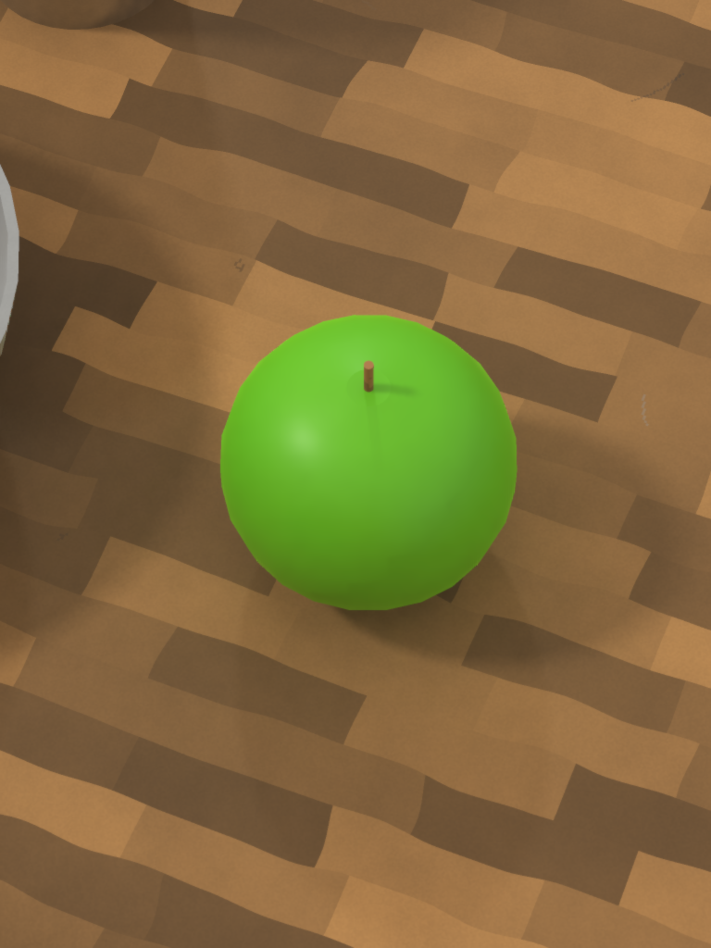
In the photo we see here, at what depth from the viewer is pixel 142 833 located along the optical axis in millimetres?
643

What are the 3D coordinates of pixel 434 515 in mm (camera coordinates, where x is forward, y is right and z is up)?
(627, 20, -10)

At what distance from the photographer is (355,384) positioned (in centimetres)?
62.9

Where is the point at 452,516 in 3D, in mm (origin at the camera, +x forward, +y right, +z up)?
(629, 24, -10)

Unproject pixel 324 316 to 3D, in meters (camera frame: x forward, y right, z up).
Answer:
(0.726, -0.009, 0.045)

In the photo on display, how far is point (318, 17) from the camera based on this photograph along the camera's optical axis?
2.576 ft

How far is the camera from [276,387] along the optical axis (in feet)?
2.086

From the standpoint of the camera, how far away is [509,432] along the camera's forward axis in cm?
64.7

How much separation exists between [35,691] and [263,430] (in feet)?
0.317

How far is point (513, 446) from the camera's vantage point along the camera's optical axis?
0.651 meters

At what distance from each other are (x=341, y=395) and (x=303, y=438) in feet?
0.047

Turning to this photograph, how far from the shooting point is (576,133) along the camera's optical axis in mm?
761

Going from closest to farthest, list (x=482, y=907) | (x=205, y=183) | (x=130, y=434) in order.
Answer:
1. (x=482, y=907)
2. (x=130, y=434)
3. (x=205, y=183)

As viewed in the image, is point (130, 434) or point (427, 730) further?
point (130, 434)

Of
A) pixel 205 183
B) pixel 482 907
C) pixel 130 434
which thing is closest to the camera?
pixel 482 907

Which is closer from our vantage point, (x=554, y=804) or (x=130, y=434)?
(x=554, y=804)

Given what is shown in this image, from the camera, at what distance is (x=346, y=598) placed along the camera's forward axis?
64.2cm

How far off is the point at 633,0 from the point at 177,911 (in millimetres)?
328

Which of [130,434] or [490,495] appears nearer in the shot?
[490,495]

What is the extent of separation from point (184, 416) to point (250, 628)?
0.070 metres

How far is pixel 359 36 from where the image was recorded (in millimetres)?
781

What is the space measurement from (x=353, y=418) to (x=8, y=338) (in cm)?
14.1

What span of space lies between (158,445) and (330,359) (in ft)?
0.285
